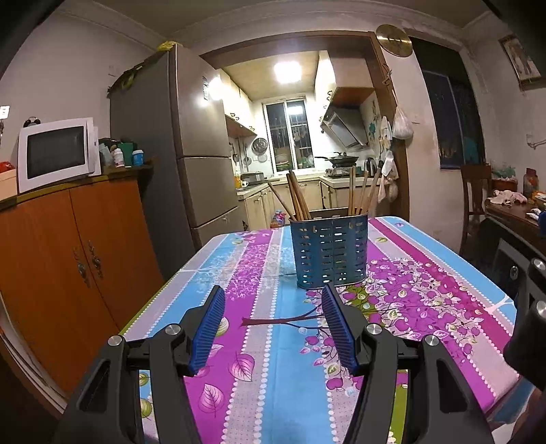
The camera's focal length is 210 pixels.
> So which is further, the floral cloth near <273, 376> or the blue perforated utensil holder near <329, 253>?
blue perforated utensil holder
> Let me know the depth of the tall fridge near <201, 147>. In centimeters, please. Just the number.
104.0
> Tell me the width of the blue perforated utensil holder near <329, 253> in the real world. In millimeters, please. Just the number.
145
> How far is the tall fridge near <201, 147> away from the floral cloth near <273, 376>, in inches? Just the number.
43.8
